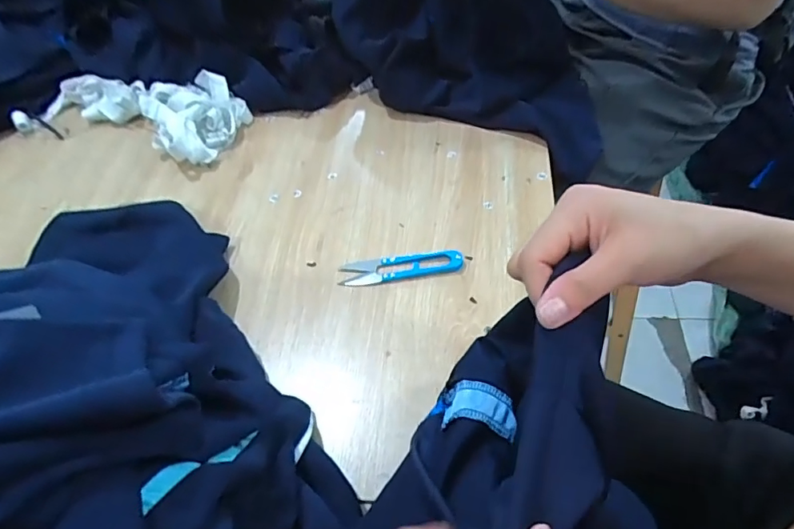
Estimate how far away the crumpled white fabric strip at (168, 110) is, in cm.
61.9
